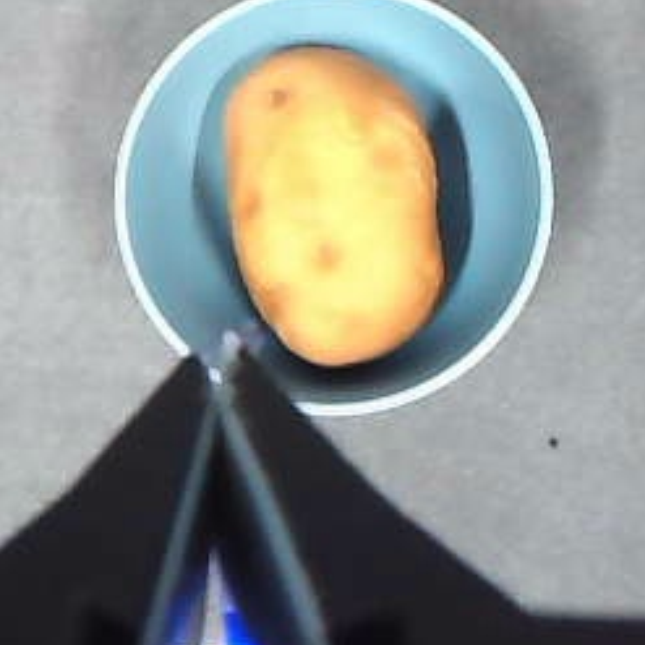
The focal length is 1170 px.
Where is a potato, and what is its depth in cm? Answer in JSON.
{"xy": [325, 137], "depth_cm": 32.3}
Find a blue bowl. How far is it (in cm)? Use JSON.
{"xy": [476, 105], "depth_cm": 34.4}
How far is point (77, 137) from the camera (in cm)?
39.7
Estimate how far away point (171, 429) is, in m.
0.11
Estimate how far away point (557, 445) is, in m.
0.35
